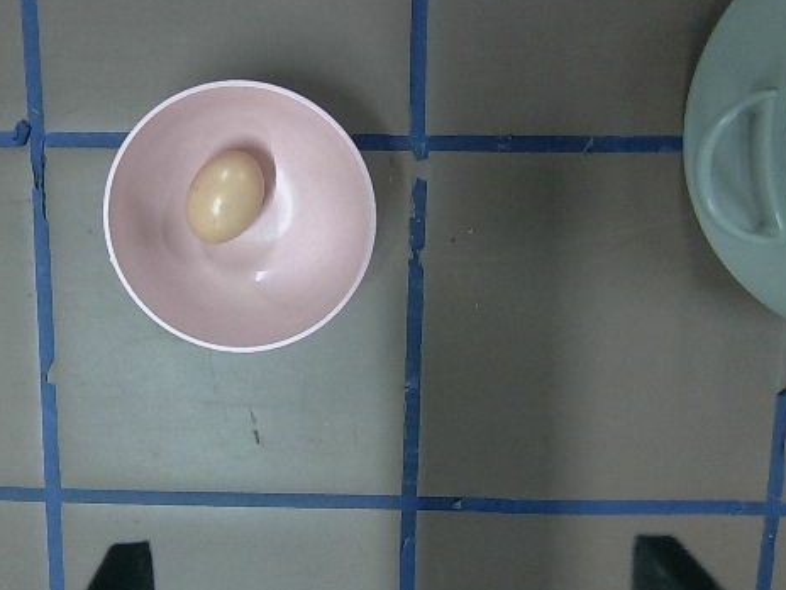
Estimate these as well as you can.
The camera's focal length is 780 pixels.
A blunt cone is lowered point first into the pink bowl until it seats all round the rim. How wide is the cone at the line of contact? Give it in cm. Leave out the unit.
13.9
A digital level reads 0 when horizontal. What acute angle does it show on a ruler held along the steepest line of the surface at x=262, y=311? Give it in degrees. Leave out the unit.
68
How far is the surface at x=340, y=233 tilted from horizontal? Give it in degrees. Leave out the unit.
61
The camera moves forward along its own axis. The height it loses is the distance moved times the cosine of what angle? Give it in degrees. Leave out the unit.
12
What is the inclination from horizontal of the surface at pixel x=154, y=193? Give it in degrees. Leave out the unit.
57
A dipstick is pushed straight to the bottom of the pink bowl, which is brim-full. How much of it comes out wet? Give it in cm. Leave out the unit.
6.3
